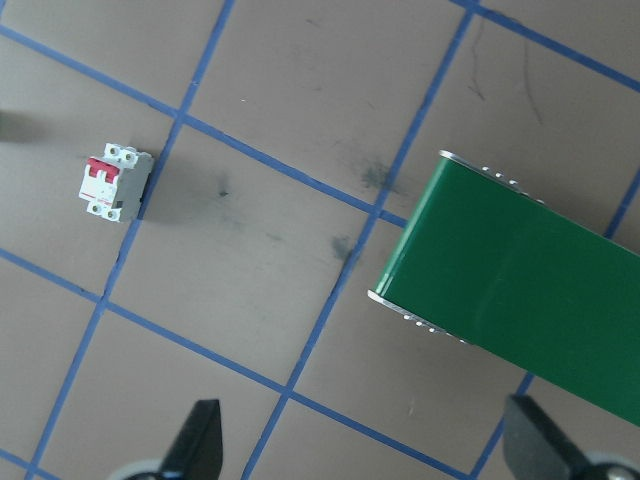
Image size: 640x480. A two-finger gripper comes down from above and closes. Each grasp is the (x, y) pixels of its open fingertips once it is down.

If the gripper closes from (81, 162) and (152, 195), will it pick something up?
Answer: Yes

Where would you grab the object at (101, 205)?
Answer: [[81, 174], [148, 191]]

